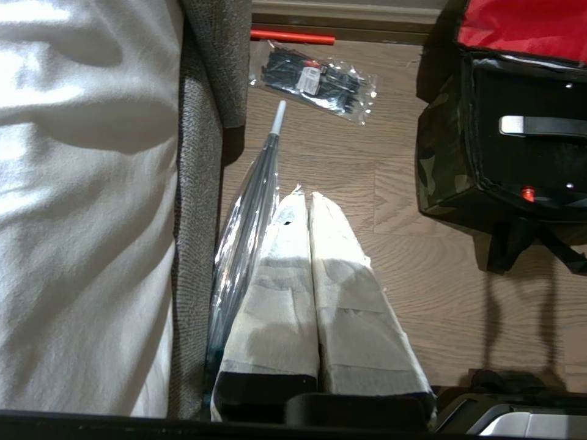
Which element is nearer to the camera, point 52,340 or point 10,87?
point 10,87

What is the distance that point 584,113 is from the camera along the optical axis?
1.945ft

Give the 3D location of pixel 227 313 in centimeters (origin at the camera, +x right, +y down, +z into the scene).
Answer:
(-10.2, 14.2, 59.7)

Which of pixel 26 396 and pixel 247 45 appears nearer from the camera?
pixel 26 396

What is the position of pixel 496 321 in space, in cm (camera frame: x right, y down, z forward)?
(33.4, 16.8, 67.8)

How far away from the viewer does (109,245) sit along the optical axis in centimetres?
20.7

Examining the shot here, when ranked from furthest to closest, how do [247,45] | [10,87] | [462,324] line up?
[462,324], [247,45], [10,87]

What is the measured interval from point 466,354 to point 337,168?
1.230 ft

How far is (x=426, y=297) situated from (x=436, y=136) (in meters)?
0.26

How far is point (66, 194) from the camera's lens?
0.17 meters

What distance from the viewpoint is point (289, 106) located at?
73.2 cm

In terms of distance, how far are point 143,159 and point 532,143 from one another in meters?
0.54

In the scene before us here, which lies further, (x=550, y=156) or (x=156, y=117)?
(x=550, y=156)

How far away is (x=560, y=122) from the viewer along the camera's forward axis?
1.859 feet

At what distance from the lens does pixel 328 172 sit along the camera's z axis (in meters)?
0.71

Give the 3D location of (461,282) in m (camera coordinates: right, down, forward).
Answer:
(0.279, 0.106, 0.687)

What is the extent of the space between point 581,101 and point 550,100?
44 millimetres

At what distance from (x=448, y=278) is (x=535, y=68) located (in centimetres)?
33.9

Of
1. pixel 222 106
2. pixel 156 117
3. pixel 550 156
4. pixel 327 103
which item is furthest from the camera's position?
pixel 327 103

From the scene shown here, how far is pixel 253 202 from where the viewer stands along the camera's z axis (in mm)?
675

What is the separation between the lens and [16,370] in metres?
0.14

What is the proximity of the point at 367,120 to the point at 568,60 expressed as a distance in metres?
0.30

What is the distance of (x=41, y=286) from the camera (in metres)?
0.15
